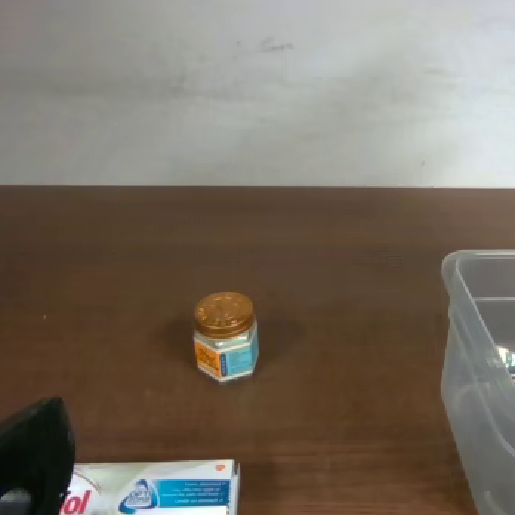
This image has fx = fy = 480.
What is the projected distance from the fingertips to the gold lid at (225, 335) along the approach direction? 190 millimeters
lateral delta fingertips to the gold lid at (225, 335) left by 56 millimeters
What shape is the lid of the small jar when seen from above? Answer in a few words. Round, like a disc
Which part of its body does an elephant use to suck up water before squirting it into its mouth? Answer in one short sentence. An elephant uses its trunk.
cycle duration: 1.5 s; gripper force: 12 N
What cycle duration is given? The cycle duration is 1.5 s.
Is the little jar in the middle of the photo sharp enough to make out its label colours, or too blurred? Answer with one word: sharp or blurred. Sharp
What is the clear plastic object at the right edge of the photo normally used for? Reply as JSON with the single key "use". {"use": "storing or holding items"}
